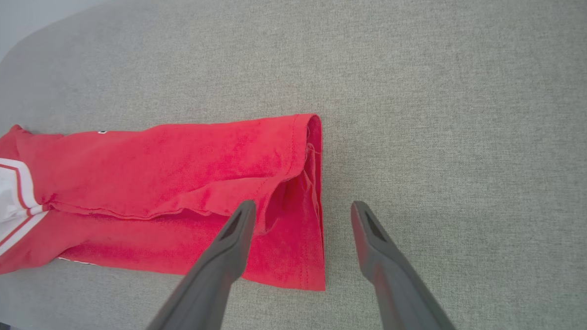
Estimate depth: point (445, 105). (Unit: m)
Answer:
Roughly 0.180 meters
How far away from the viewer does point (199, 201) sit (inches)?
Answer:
Roughly 7.3 inches
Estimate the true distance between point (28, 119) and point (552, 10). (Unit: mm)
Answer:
Roughly 623 millimeters
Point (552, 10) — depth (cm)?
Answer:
Roughly 18.0 centimeters
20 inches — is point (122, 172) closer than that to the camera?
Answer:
Yes
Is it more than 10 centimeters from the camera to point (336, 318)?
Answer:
Yes
